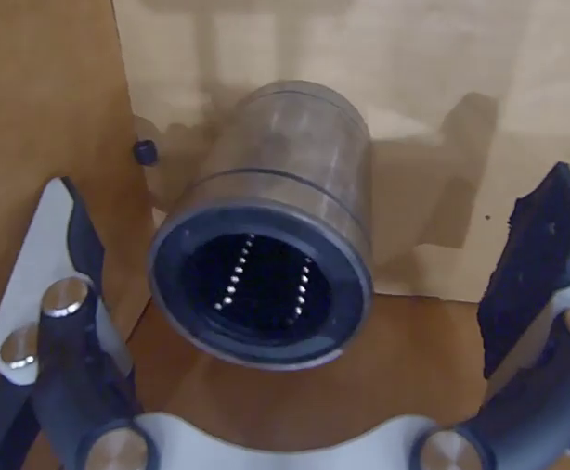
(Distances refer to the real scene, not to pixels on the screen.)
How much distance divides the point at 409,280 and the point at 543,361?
11.4 cm

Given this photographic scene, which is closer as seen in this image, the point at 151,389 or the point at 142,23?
the point at 142,23

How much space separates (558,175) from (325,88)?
75 mm

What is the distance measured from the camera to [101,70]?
13.3 cm

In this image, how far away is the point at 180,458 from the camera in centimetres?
6.3

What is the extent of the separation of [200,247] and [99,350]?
0.028m

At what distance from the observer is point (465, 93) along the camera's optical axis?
132 millimetres

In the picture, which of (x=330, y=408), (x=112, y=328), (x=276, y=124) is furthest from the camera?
(x=330, y=408)

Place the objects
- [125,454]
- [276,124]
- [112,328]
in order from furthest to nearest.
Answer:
[276,124] > [112,328] > [125,454]

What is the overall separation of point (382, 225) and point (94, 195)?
0.330 ft

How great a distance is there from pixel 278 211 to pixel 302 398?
9.1cm

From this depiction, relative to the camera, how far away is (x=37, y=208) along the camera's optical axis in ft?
0.379

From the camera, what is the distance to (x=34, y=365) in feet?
0.273

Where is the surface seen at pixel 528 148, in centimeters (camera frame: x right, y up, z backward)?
(7.9, 2.7, -14.1)

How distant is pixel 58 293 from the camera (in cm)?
8.8

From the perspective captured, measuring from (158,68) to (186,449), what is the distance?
0.119m

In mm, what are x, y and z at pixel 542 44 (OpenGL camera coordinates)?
(74, 55, -119)

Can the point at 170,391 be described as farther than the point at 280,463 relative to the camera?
Yes

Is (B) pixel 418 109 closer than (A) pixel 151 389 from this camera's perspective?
Yes

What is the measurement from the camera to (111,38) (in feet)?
0.444

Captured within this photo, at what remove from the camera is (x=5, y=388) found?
8.7 cm

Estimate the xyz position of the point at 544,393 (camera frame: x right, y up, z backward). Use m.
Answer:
(0.037, -0.023, -0.066)

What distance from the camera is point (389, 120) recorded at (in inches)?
5.60
